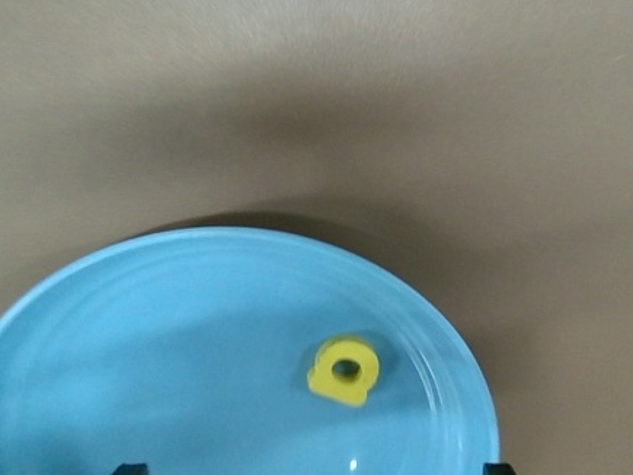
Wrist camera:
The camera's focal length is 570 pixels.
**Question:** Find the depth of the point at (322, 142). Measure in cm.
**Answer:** Approximately 19.5 centimetres.

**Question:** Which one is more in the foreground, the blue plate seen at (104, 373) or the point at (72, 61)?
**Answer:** The point at (72, 61).

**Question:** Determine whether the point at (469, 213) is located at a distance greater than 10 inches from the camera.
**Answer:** No.

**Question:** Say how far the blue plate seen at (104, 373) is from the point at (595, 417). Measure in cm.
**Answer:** Approximately 20.3 centimetres.

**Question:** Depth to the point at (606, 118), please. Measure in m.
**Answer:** Approximately 0.194 metres.

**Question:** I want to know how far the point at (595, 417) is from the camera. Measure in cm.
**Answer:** Approximately 23.1 centimetres.

